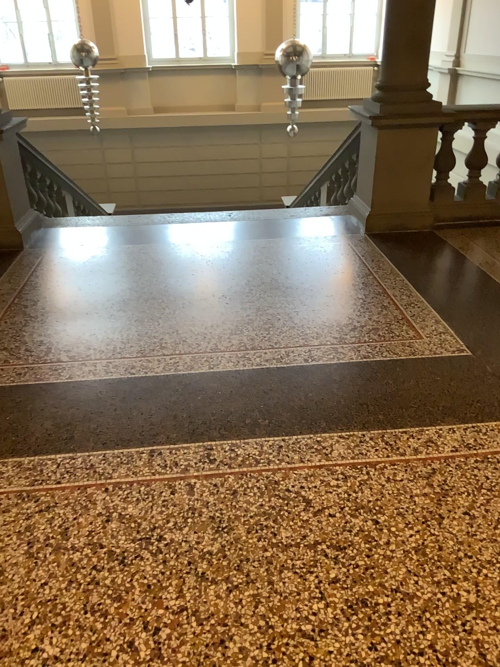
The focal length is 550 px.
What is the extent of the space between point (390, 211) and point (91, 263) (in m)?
2.42

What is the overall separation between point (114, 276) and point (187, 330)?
1.01m

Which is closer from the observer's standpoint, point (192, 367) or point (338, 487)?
point (338, 487)

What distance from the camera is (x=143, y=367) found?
278 cm

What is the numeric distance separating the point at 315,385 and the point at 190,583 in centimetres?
117

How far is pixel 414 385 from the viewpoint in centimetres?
258

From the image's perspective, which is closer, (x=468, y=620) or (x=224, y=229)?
(x=468, y=620)

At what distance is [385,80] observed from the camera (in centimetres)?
418

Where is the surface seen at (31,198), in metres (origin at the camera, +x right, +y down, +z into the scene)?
(-1.86, -1.09, 4.73)

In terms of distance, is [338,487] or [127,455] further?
[127,455]

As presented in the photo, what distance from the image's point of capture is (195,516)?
1.90m

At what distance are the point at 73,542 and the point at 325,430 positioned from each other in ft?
3.48

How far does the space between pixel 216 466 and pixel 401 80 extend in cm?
342

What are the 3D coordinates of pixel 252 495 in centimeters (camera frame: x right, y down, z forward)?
(1, 61, 199)

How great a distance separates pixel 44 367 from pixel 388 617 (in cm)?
199

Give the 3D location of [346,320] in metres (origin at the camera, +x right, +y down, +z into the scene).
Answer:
(0.56, -0.03, 3.19)

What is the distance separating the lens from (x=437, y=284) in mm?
3621

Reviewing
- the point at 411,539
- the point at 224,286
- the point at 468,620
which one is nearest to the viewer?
the point at 468,620

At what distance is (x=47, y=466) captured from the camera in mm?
2131

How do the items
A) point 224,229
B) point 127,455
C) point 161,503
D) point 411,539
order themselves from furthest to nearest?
point 224,229, point 127,455, point 161,503, point 411,539

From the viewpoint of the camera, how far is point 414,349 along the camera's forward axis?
2879 mm

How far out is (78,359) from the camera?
2.86 meters

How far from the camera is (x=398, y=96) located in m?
4.21
